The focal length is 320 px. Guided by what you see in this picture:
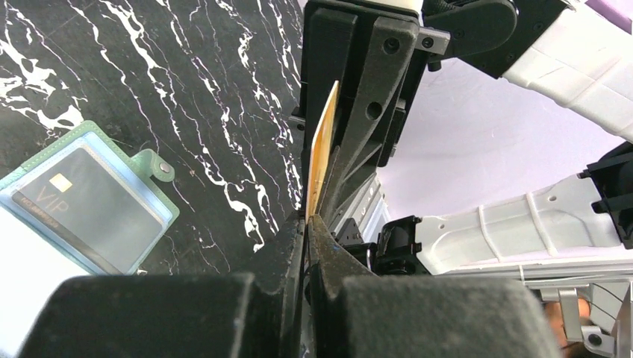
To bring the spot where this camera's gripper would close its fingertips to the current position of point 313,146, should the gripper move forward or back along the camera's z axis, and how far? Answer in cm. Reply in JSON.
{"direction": "back", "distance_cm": 2.2}

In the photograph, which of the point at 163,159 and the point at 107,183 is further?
the point at 163,159

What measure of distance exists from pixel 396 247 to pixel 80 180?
1.180ft

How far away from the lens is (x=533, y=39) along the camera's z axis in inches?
8.36

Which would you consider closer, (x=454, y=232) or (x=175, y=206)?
(x=175, y=206)

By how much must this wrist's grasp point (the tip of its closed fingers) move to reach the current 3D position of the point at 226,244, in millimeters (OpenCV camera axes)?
(-85, 47, 186)

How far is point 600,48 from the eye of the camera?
21.3 centimetres

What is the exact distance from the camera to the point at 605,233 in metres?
0.31

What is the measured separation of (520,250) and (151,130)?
1.332 feet

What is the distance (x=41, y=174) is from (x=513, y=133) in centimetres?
67.3

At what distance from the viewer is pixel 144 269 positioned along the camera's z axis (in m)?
0.26

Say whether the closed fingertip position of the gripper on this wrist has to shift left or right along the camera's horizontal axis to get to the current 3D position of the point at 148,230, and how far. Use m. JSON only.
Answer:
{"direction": "left", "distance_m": 0.126}

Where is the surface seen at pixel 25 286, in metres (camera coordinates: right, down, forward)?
(-0.166, 0.061, 0.186)

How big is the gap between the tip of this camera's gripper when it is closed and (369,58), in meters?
0.08

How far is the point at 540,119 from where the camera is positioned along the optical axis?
56.1 centimetres

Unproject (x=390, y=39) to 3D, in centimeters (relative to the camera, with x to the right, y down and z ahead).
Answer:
(3.8, -6.8, 15.2)

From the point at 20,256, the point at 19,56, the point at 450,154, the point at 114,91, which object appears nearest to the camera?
the point at 20,256

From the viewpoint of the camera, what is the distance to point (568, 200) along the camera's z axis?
0.33 meters

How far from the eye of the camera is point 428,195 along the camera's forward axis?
717 millimetres

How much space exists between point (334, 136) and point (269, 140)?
10.87 inches

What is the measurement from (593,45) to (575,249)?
222 millimetres

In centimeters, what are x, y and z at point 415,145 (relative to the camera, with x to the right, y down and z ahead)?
(21.9, -7.7, 67.3)

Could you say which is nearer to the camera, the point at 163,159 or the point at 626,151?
the point at 163,159

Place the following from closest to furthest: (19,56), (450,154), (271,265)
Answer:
(271,265)
(19,56)
(450,154)

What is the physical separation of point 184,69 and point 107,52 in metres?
0.08

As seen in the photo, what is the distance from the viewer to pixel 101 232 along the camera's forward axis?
225 millimetres

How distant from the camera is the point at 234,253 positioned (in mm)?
342
